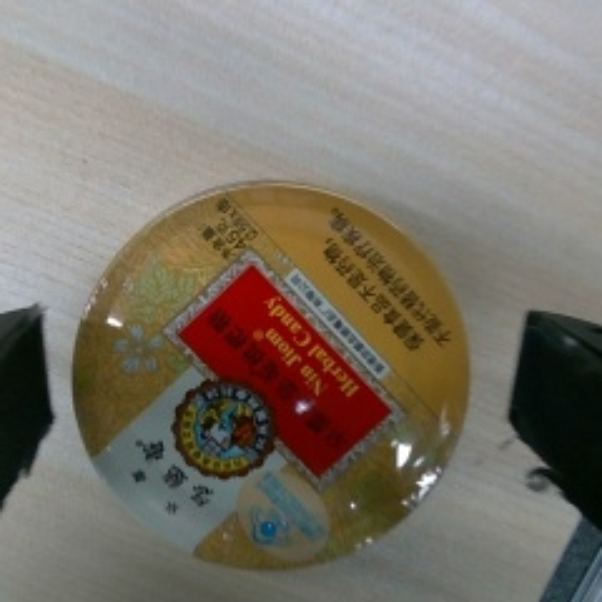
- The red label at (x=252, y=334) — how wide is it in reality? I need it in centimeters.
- 1.5 cm wide.
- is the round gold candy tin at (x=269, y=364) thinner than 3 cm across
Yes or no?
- no
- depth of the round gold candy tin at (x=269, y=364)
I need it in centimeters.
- I'd estimate 9.5 cm.
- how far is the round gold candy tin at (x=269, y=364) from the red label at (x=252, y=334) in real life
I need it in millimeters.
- Somewhere around 6 mm.
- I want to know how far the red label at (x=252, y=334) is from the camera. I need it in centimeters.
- Looks like 9.4 cm.
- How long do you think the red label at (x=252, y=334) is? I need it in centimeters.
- Around 3.6 cm long.
